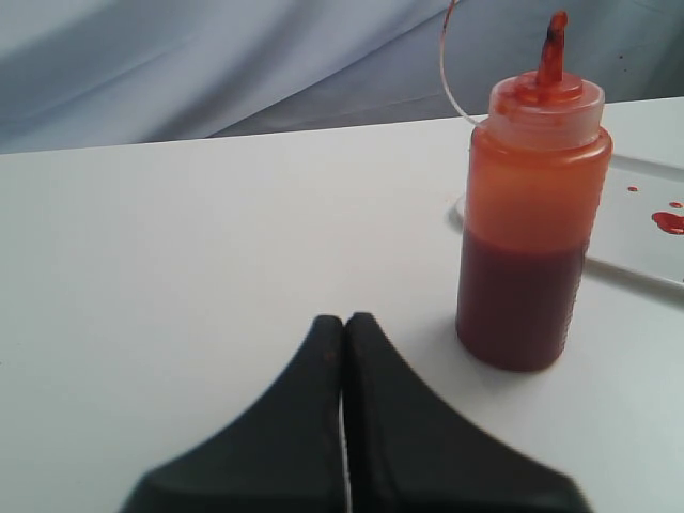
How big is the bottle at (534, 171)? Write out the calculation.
True span ~ 19.1 cm
Endpoints: (488, 362), (563, 57)
Span in pixels = sqrt((563 - 488)**2 + (362 - 57)**2) = 314 px
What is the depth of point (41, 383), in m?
0.366
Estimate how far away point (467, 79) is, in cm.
127.0
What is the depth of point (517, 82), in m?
0.279
